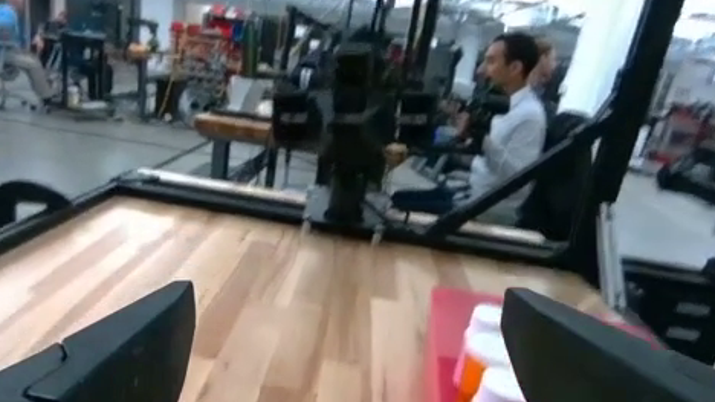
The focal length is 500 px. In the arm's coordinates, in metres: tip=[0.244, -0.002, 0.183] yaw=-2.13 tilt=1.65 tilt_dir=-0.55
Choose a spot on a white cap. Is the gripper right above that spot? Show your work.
White cap: at (500, 399)
Where the gripper would land: below the image
Offset right in the image ≈ 0.126 m
Offset up in the image ≈ 0.170 m
Image right, in the arm's axes = (cos(yaw), sin(yaw)) = (cos(-2.13), sin(-2.13)) = (-0.531, -0.848)
Image up, in the arm's axes = (-sin(yaw), cos(yaw)) = (0.848, -0.531)
Move = offset right × image right + offset up × image up = 0.126 × (-0.531, -0.848) + 0.170 × (0.848, -0.531) = (0.077, -0.197) m
New position = tip + move = (0.244, -0.002) + (0.077, -0.197) = (0.321, -0.199) m
Distance to move = √(0.077² + (-0.197)²) = 0.212 m
Lined up (within 0.02 m)? 0.212 ≥ 0.02, so no
